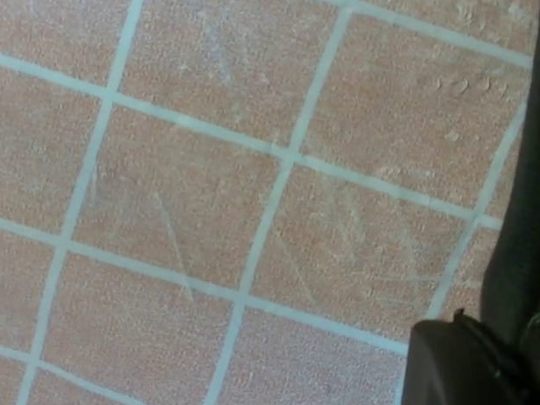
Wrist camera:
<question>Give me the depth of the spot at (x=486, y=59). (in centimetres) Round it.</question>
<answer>19cm</answer>
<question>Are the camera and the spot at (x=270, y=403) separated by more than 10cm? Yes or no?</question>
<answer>yes</answer>
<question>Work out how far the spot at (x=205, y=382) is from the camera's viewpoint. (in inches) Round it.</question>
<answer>8in</answer>
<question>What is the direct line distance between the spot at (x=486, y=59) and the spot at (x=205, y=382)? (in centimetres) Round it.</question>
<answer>11cm</answer>
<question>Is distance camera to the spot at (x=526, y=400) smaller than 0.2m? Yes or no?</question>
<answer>yes</answer>
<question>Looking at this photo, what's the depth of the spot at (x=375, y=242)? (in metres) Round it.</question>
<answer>0.21m</answer>
